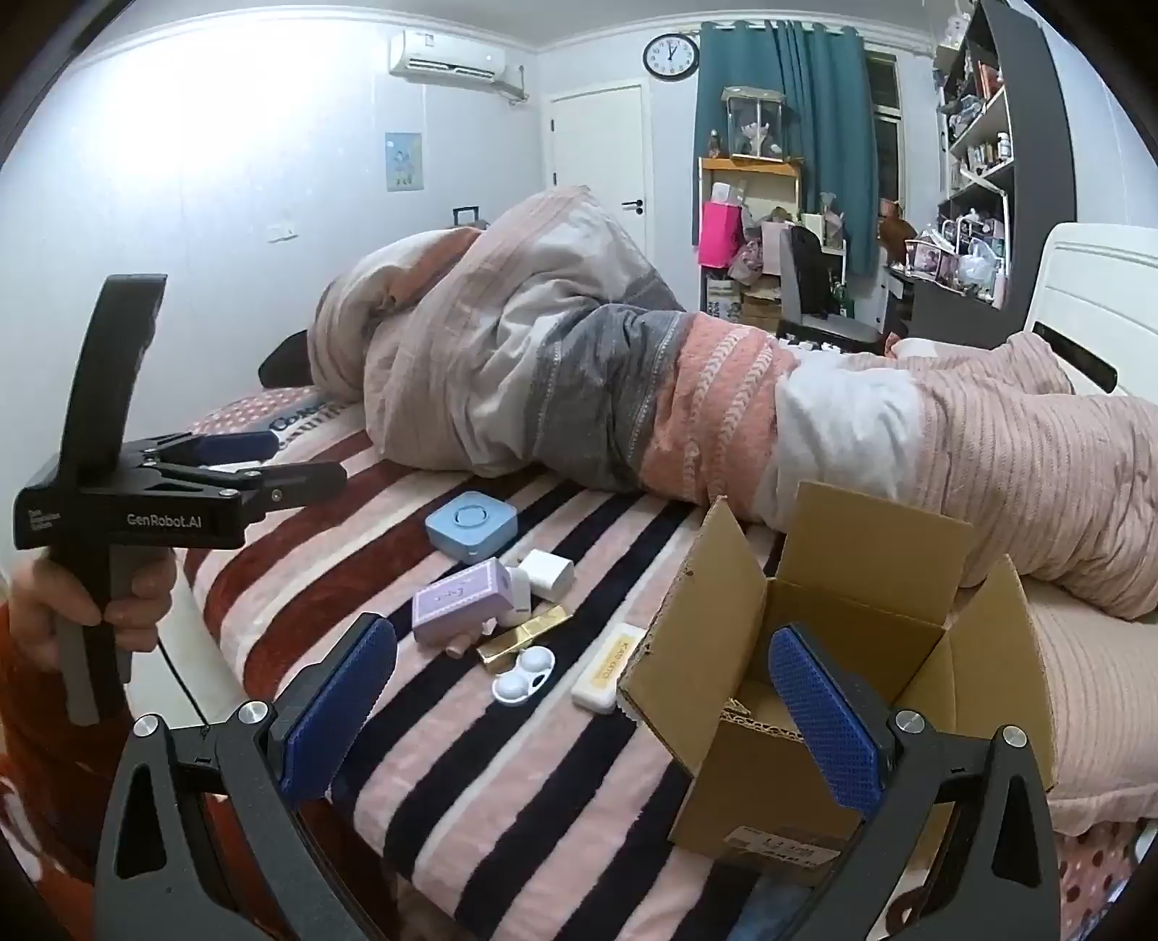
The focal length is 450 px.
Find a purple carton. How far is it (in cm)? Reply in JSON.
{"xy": [452, 606], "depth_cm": 33.5}
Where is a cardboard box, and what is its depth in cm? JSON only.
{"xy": [870, 573], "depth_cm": 23.5}
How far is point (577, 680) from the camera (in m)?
0.334
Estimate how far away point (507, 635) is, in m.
0.354
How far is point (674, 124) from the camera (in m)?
2.248
